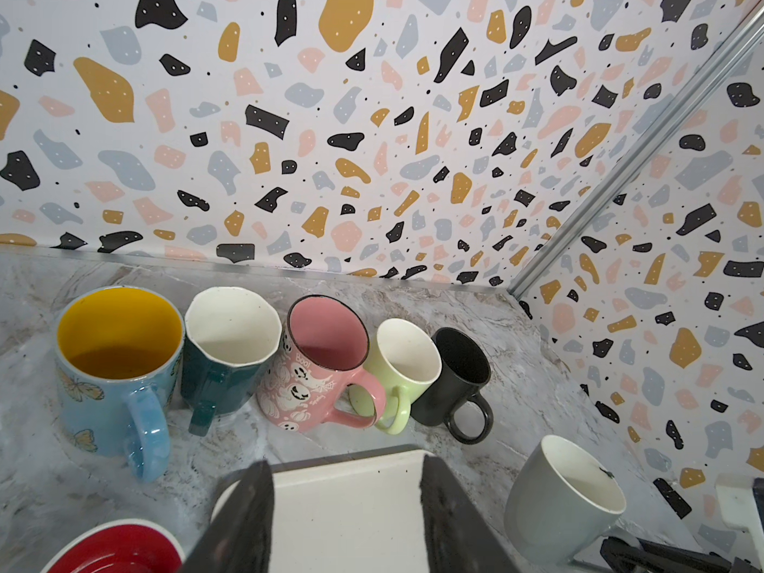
If the end effector should aim straight at the white mug at (x=567, y=502), what in-plane move is needed?
Answer:
7.9 inches to the right, 9.3 inches down
For the next grasp on the black mug at (x=461, y=380), shift left or shift right?
Answer:
right
How far sideways must you move the gripper to be aligned with the red mug at (x=317, y=366)?
Answer:
1.0 inches to the left
How far sideways must you move the gripper to be aligned with the green mug at (x=407, y=350)?
Answer:
3.0 inches to the right
Suppose you drive the end effector forward by 20 inches. Would you still come up short of the green mug at (x=407, y=350)? Yes or no?
Answer:
no
Please estimate how far the white mug at (x=567, y=502) lies ahead of the gripper tips along its pointing axis.
Answer:
5.8 inches
